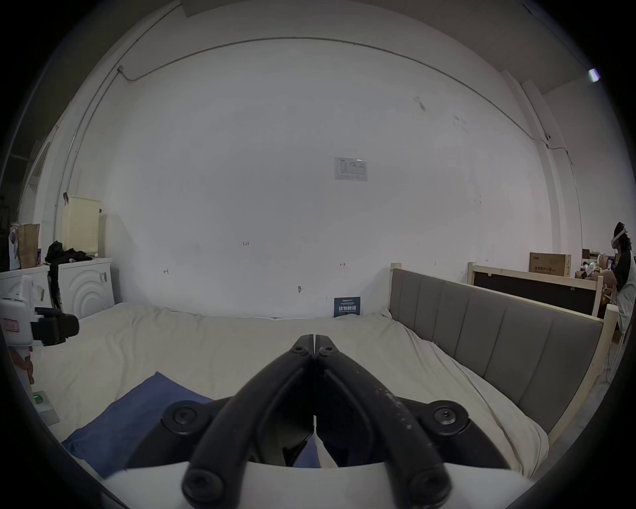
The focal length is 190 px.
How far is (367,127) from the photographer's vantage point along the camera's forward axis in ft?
3.761

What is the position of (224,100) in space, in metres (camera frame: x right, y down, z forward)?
(-0.744, -1.221, 1.031)

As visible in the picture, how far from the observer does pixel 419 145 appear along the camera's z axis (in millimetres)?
1189

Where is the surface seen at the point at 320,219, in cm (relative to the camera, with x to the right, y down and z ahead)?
(1.5, -22.2, 115.1)

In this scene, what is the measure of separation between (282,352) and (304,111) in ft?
4.883

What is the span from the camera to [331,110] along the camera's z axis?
1116mm

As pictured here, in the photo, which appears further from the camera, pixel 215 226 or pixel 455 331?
pixel 215 226

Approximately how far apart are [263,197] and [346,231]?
569mm

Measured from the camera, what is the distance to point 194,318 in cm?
92.8

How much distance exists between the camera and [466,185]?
1.243 metres

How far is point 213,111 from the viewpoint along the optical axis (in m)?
1.028

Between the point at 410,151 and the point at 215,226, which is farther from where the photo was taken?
the point at 410,151

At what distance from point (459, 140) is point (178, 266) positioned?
2.571 meters

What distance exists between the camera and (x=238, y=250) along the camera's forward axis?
1.108 m

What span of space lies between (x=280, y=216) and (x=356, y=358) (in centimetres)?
88.1

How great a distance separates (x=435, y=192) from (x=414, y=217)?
0.308 m

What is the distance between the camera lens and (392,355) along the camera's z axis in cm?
63.0

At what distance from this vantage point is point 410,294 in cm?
87.9

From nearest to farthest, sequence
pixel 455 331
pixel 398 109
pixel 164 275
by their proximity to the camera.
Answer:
1. pixel 455 331
2. pixel 164 275
3. pixel 398 109

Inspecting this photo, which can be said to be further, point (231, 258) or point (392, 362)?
point (231, 258)

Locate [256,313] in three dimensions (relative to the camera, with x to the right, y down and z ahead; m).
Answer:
(-0.392, 0.372, 1.128)

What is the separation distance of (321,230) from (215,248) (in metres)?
0.694

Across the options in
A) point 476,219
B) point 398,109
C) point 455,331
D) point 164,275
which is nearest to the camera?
point 455,331
